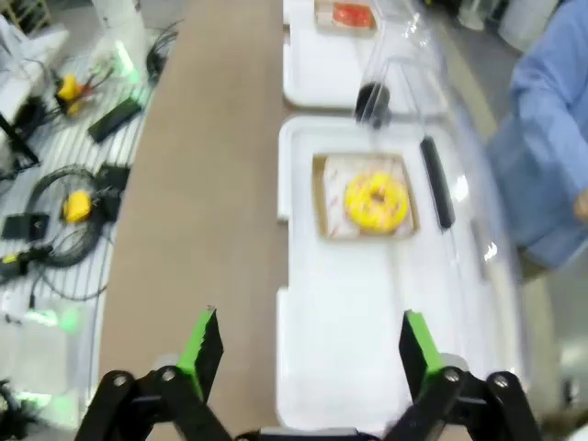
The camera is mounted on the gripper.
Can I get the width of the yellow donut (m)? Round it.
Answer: 0.09 m
